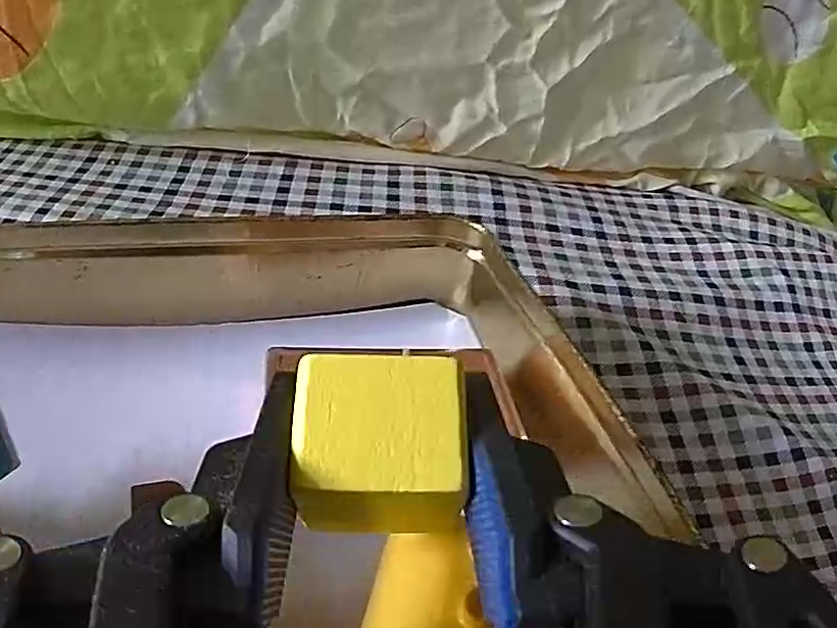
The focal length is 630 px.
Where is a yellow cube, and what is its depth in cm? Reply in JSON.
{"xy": [381, 463], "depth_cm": 9.5}
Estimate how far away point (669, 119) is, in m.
0.343
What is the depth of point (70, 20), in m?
0.272
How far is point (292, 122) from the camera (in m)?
0.329
